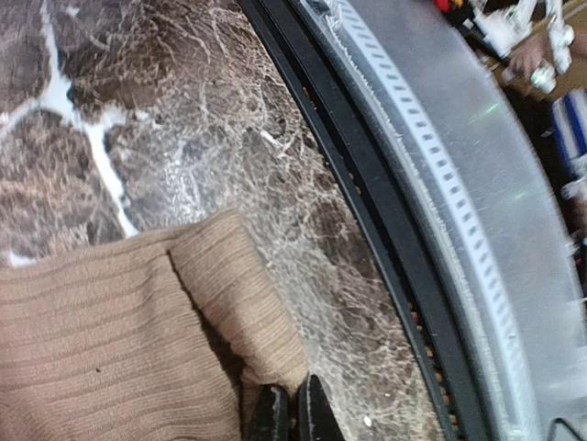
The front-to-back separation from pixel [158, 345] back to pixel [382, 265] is 67 millimeters.
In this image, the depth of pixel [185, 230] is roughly 103 millimeters.
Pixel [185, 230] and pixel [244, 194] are 29 millimeters apart.
